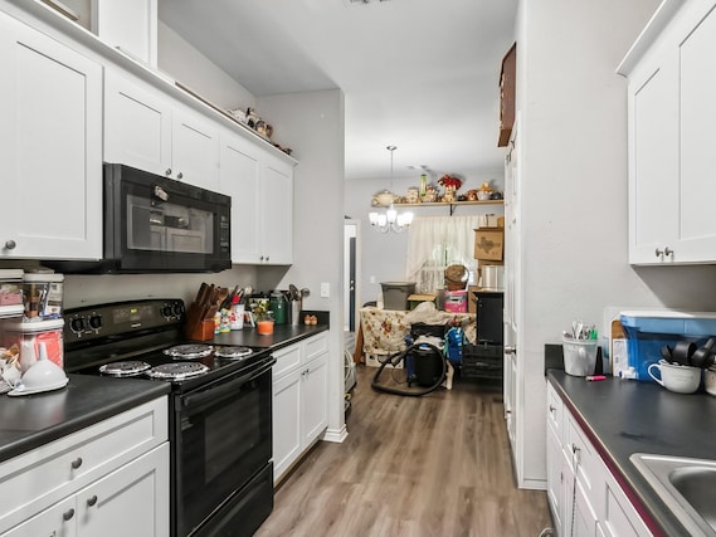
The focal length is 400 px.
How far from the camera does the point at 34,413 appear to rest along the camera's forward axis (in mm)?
1175

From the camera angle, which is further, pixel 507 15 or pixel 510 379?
pixel 510 379

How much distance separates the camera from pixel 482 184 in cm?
595

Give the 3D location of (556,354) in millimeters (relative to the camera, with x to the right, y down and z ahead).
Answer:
(989, 425, 1978)

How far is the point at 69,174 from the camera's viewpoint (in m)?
1.46

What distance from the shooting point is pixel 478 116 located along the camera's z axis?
12.6 feet

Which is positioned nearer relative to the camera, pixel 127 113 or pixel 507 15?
pixel 127 113

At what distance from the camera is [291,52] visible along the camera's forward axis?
104 inches

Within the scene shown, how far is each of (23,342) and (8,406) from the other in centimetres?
27

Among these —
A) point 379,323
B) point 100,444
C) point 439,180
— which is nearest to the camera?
point 100,444

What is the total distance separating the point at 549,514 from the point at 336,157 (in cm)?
264

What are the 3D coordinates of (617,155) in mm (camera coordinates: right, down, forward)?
(1238, -541, 1889)

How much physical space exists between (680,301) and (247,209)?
2.39m

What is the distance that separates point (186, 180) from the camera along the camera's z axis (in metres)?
2.09

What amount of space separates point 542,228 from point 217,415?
1.74m

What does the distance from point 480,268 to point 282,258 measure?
331cm

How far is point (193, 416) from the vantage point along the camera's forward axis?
1.58 m

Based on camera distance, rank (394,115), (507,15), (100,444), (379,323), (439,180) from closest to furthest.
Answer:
(100,444)
(507,15)
(394,115)
(379,323)
(439,180)

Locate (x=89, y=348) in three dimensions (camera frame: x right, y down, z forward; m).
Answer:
(-1.16, 0.35, 1.80)

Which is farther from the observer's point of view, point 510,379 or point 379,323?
point 379,323

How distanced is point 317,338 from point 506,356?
144 cm

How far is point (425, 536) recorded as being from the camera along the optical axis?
1957mm

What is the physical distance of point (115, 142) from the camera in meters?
1.65
